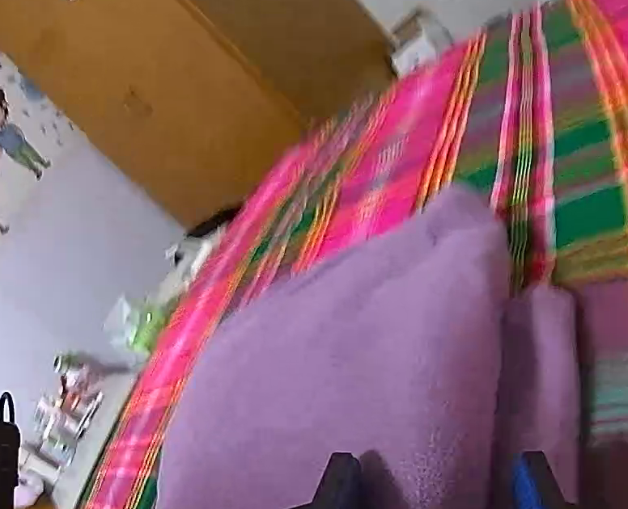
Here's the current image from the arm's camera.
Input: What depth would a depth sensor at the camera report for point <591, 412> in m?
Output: 0.14
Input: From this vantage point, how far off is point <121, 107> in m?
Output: 1.47
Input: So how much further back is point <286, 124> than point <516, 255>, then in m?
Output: 1.03
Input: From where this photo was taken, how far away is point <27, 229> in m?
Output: 1.54
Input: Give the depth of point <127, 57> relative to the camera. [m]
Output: 1.29
